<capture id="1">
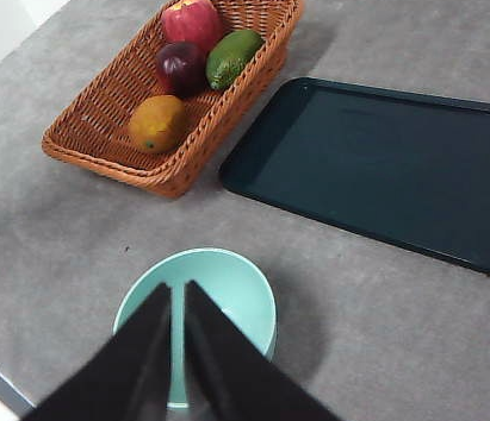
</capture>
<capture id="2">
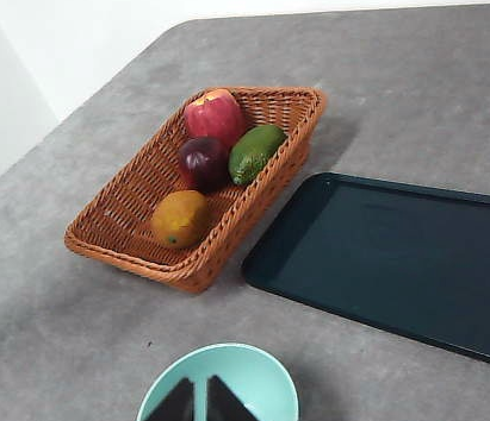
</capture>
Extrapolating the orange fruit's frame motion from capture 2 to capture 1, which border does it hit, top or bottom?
top
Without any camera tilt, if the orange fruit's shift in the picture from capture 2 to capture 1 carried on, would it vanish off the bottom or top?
top
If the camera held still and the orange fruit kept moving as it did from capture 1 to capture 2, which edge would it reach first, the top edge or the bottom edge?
the bottom edge
